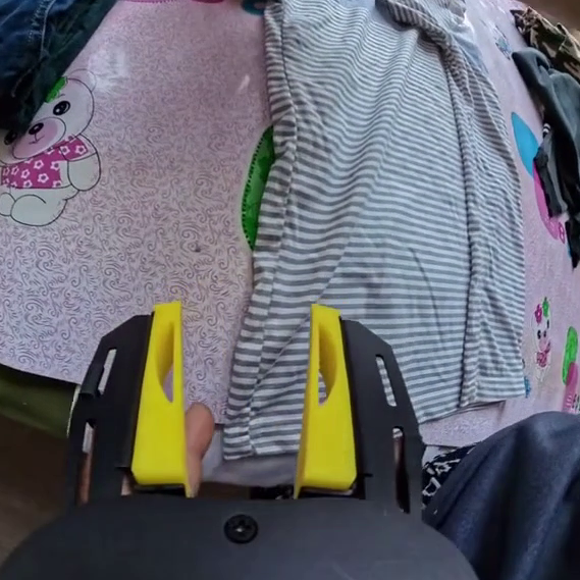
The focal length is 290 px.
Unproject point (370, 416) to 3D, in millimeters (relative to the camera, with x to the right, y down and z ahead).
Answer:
(25, 36, 79)

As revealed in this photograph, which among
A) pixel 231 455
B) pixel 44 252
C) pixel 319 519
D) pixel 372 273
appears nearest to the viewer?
pixel 319 519

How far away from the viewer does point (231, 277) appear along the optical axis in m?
0.206

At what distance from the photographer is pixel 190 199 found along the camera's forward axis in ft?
0.650

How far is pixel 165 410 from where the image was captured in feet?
0.229

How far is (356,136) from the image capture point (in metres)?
0.261

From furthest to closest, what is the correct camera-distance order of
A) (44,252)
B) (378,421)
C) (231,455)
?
(231,455), (44,252), (378,421)

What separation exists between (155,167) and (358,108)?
0.681ft

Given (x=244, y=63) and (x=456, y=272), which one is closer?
(x=244, y=63)

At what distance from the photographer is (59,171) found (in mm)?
165

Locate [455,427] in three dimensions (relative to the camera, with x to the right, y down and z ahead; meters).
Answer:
(0.211, 0.160, 0.304)

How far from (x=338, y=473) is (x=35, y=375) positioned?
0.769 feet

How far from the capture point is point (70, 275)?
0.170 meters

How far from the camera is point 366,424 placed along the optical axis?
0.076m

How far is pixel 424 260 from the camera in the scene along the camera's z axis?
28.1 centimetres

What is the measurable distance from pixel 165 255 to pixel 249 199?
75 mm

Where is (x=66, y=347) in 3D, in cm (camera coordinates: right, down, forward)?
(-16.3, 4.1, 16.7)

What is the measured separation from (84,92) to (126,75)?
1.61 inches

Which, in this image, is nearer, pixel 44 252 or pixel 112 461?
pixel 112 461

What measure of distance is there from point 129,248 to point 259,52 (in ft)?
0.721

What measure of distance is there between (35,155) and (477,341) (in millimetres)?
484

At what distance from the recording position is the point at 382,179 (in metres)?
0.270

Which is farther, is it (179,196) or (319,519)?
(179,196)
